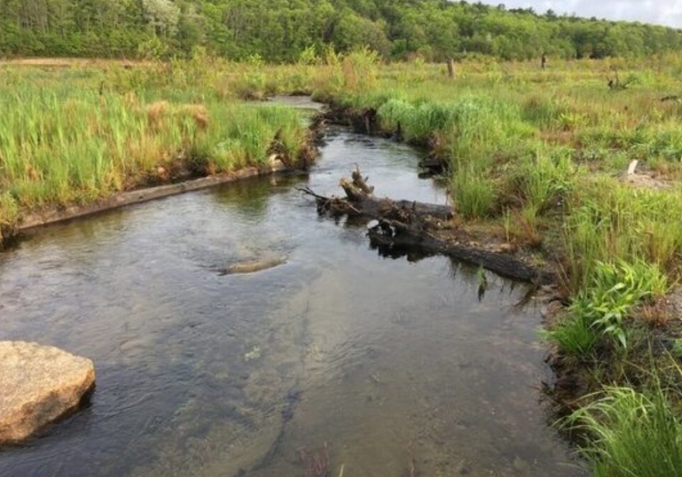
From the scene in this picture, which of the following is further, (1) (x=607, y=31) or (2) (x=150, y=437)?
(1) (x=607, y=31)

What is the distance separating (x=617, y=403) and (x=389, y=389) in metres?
1.76

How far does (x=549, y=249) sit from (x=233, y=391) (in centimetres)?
409

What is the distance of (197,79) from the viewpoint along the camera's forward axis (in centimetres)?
1642

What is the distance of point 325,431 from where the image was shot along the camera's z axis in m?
4.03

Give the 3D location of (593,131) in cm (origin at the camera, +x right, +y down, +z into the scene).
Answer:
(524, -222, 1148)

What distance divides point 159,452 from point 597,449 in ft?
9.20

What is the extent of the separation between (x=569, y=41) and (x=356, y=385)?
78985mm

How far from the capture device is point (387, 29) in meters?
77.4

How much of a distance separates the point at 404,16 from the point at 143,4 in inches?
1405

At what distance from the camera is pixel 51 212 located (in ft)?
28.7

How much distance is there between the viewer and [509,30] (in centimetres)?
7418

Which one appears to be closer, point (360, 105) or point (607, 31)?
point (360, 105)

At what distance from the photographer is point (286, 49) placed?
230 feet

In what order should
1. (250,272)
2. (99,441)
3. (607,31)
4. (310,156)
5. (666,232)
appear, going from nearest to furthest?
(99,441)
(666,232)
(250,272)
(310,156)
(607,31)

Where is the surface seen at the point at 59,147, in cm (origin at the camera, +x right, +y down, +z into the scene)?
(-470, -153, 919)

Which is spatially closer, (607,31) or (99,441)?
(99,441)

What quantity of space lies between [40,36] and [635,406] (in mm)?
72623

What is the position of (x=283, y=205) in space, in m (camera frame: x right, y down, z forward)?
(-1.01, -0.58, 9.70)

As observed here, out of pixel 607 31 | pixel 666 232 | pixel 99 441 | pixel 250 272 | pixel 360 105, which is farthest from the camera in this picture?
pixel 607 31

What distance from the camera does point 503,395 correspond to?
444cm

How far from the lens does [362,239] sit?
318 inches

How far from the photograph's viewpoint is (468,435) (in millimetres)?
3967
